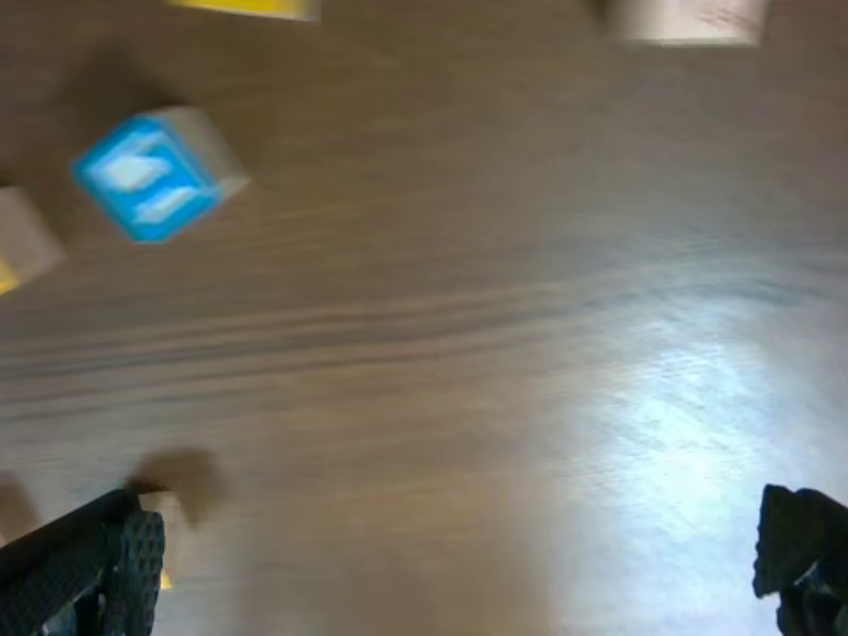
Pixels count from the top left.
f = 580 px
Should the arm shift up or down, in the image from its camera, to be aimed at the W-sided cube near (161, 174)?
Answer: up
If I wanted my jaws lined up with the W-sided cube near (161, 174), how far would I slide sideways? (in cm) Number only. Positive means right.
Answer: -8.2
